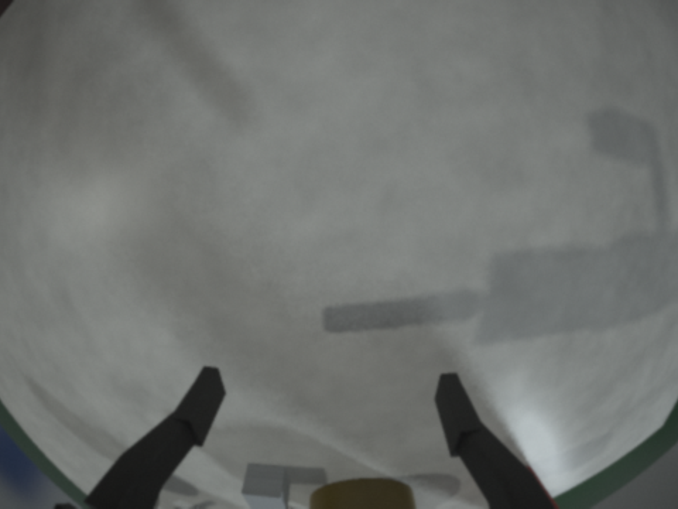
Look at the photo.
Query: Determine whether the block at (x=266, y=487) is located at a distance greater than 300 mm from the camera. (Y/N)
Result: N
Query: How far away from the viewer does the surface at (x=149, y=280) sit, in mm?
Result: The surface at (x=149, y=280) sits about 166 mm away.
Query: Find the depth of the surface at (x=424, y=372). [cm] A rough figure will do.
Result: It's about 19 cm away.
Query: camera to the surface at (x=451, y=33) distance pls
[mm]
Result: I'd say 120 mm.
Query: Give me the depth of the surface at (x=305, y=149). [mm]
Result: Maybe 142 mm.
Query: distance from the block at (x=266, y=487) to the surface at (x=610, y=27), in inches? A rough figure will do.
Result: About 18 in apart.
